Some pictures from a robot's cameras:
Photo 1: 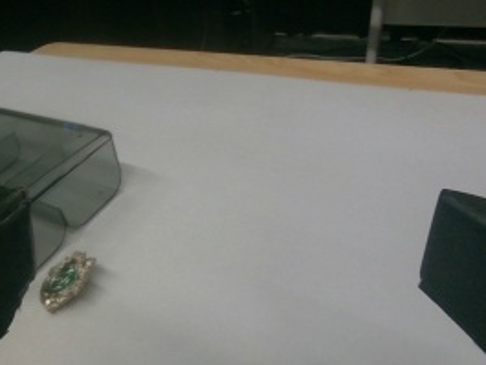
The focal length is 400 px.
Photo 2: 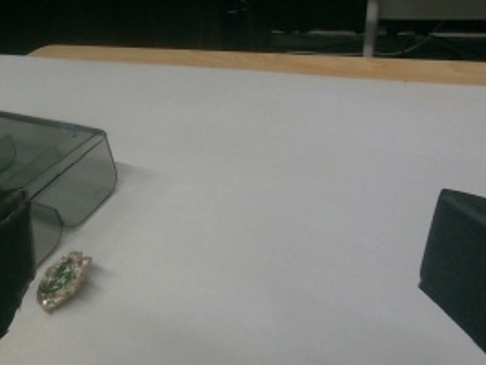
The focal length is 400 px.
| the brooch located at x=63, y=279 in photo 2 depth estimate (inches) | 9.0 |
